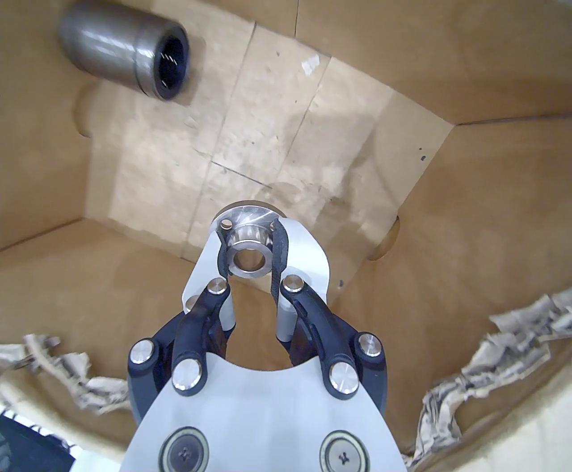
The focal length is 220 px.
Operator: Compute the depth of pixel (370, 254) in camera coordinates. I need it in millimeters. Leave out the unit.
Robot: 225
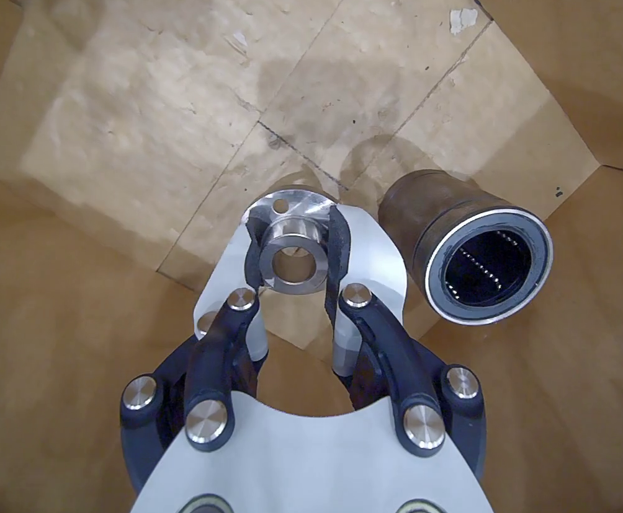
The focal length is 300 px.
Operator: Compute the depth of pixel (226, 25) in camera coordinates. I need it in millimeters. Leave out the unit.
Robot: 129
